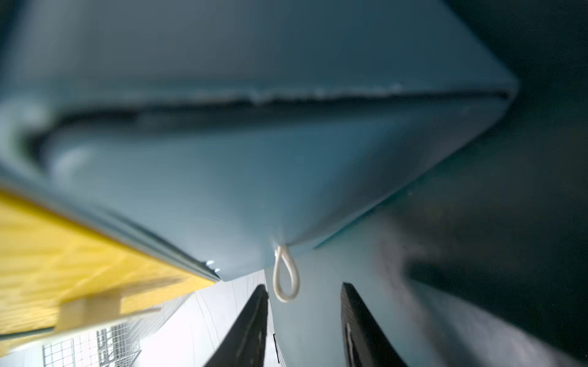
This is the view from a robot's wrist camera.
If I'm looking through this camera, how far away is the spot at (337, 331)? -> 15.7 cm
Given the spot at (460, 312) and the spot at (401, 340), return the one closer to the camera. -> the spot at (460, 312)
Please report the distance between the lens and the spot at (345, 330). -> 8.6 cm
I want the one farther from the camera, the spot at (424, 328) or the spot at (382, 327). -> the spot at (382, 327)
